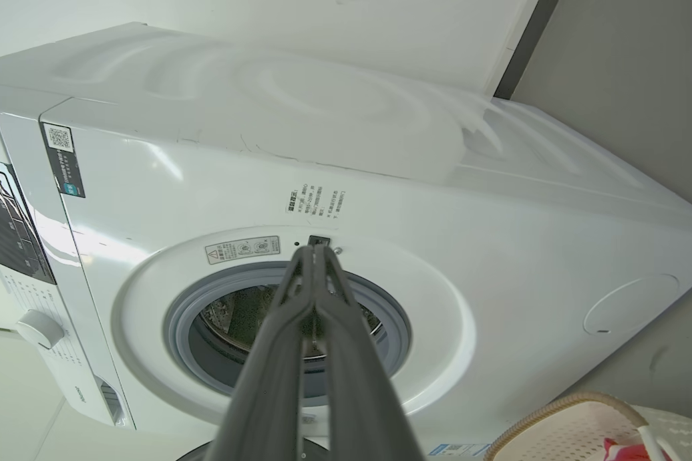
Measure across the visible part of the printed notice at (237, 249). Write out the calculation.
Actual size ≈ 8.1 cm
Edges: (206, 255), (278, 243)
Apparent size = √((278 - 206)² + (255 - 243)²) = 73 px
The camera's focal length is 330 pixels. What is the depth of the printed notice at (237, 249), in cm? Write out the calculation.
Depth = focal length · actual size / apparent size = 330 · 8.1 / 73 = 36.6 cm
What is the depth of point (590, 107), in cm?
58.2
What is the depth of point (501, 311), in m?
0.387
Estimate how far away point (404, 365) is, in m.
0.498
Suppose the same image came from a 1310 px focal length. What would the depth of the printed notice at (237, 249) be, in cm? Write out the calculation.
Depth = focal length · actual size / apparent size = 1310 · 8.1 / 73 = 145.4 cm
